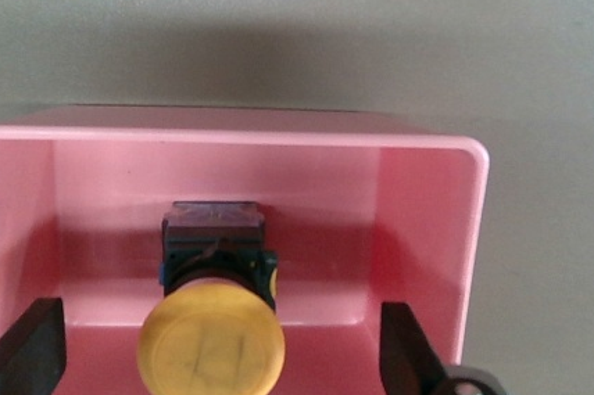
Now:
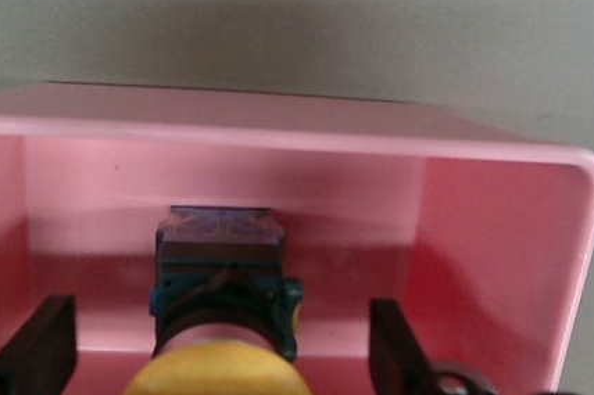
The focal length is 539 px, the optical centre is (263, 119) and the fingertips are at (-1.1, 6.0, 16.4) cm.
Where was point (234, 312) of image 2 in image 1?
[222, 271]
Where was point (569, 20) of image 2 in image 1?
[488, 41]
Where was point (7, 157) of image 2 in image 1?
[43, 161]
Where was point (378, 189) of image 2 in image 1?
[341, 181]
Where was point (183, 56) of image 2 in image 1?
[182, 80]
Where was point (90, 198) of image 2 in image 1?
[108, 197]
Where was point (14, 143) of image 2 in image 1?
[47, 151]
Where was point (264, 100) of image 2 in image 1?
[246, 112]
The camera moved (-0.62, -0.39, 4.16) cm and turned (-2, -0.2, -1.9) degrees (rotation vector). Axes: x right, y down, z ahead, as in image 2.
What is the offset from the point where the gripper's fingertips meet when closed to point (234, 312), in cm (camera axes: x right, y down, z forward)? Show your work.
In image 1: (222, 271)
Lens distortion: small
Corrected for the turn = (222, 271) rotated by (2, 0.2, 1.9) degrees = (220, 249)
Shift in y = 249 - 312 = -63 px
Pixels from centre = 249 - 119 = 130 px
Depth = (focal length * move down - pixels from centre * move ahead) / shift = (539 * (-0.39) - 130 * 4.16) / (-63) = (-210.21 - 540.8) / (-63) = -751.01 / (-63) = 11.9 cm
Right of the camera = (x - centre x) * depth / focal length = (234 - 263) * 11.9 / 539 = -0.6 cm
Down from the camera = (y - centre y) * depth / focal length = (312 - 119) * 11.9 / 539 = 4.3 cm
From the fingertips = (right, down, depth) - fingertips = (-0.6, 4.3, 11.9) - (-1.1, 6.0, 16.4) = (0.5, -1.7, -4.5) cm
Is that point where the fingertips would close? no
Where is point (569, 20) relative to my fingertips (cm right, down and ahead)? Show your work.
In image 1: (488, 41)
Lens distortion: small
Corrected for the turn = (488, 41) rotated by (2, 0.2, 1.9) degrees = (494, 29)
Shift in x = 494 - 569 = -75 px
Pixels from centre = 494 - 263 = 231 px
Depth = (focal length * move right - pixels from centre * move ahead) / shift = (539 * (-0.62) - 231 * 4.16) / (-75) = (-334.18 - 960.96) / (-75) = -1295.14 / (-75) = 17.3 cm
Right of the camera = (x - centre x) * depth / focal length = (569 - 263) * 17.3 / 539 = 9.8 cm
Down from the camera = (y - centre y) * depth / focal length = (20 - 119) * 17.3 / 539 = -3.2 cm
From the fingertips = (right, down, depth) - fingertips = (9.8, -3.2, 17.3) - (-1.1, 6.0, 16.4) = (10.9, -9.2, 0.9) cm
Is that point where the fingertips would close? no
